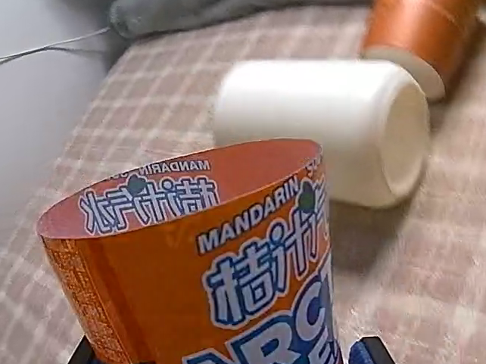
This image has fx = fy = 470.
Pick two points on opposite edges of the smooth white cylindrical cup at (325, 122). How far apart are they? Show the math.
Real size ~ 10.9 cm
Edge pixels: (215, 99), (426, 144)
Size in pixels = sqrt((426 - 215)**2 + (144 - 99)**2) = 216 px
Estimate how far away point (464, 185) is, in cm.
21.0
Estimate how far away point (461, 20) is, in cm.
21.5
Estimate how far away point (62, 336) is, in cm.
32.2
